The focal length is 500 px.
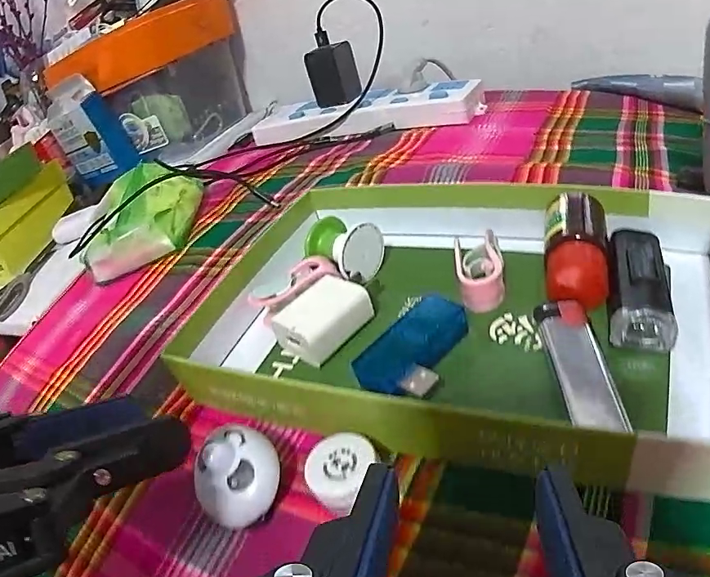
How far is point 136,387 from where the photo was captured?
0.274m

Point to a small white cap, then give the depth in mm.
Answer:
[341,463], 165 mm

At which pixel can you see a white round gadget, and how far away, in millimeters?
(236, 463), 177 millimeters

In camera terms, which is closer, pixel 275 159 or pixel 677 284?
pixel 677 284

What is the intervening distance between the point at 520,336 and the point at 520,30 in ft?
1.663

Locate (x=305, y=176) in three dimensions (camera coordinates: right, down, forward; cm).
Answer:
(-4.7, -9.9, 44.3)

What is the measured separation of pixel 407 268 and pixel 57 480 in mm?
204

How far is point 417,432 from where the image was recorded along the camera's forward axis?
165 mm

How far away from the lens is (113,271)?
1.288 ft

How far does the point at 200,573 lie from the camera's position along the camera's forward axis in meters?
0.166

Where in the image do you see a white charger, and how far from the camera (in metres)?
[322,320], 0.228 metres

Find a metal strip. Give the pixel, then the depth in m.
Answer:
[588, 377], 0.169 m

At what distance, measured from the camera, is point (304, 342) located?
225mm

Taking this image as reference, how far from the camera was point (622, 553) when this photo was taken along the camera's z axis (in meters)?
0.071

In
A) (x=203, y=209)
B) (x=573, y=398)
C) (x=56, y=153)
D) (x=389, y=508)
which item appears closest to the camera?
(x=389, y=508)

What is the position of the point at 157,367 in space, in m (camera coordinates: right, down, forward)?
(-0.119, 0.043, 0.281)

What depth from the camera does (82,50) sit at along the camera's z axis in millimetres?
560

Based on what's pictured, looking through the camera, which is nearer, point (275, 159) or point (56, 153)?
point (275, 159)

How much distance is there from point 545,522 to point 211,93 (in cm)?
72.6

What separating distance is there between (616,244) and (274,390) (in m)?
0.161

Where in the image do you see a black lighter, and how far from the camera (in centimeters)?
(641,288), 18.1 centimeters

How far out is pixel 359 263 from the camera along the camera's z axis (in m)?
0.266

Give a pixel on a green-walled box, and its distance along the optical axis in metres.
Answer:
(416,418), 0.159 metres
